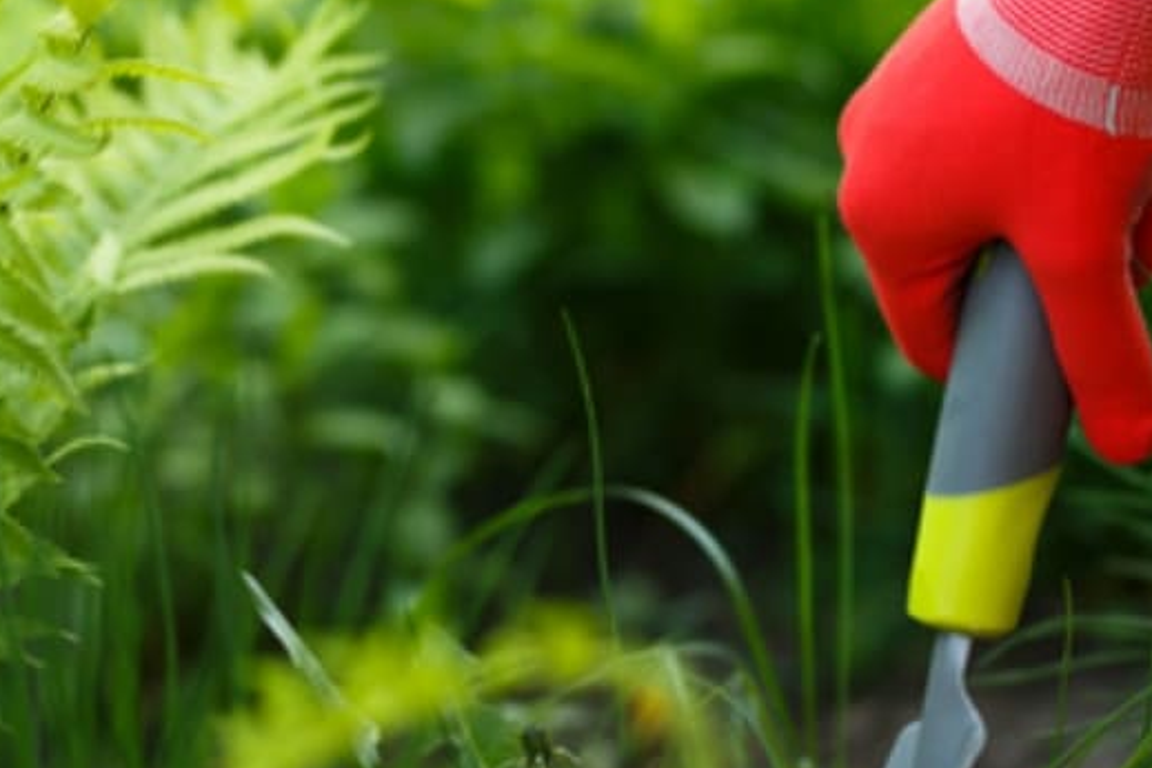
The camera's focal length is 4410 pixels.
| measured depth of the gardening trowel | 114.7 centimeters |
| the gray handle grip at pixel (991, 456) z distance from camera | 115.3 centimeters |
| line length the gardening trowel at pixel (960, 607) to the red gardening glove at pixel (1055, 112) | 13.1 centimeters |
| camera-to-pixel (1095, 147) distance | 115.3 centimeters |
